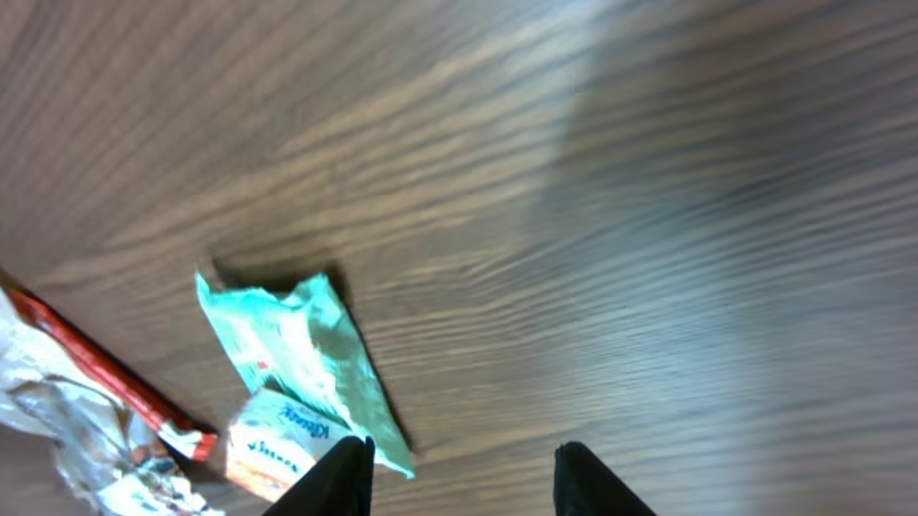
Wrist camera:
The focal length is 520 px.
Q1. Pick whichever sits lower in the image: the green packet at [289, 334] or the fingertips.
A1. the fingertips

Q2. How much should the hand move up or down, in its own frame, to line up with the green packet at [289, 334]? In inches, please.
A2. down by 1.7

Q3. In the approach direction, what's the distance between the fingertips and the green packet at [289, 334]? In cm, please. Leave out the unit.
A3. 11.8

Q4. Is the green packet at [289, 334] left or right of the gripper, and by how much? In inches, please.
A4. left by 3.0

